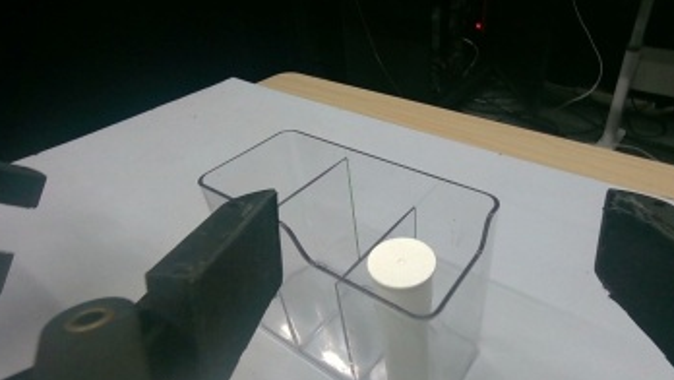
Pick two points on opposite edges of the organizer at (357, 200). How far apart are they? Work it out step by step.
Actual span ~ 11.2 cm
Opposite edges: (308, 358), (375, 156)
Apparent span = sqrt((375 - 308)**2 + (358 - 156)**2) = 213 px
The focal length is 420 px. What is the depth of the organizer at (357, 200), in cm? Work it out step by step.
Distance = focal length * actual span / apparent span = 420 * 11.2 / 213 = 22.1 cm
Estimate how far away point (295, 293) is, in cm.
18.9
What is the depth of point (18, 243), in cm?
31.5
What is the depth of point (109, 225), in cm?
33.0
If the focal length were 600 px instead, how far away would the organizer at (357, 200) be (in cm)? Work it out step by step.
Distance = focal length * actual span / apparent span = 600 * 11.2 / 213 = 31.5 cm
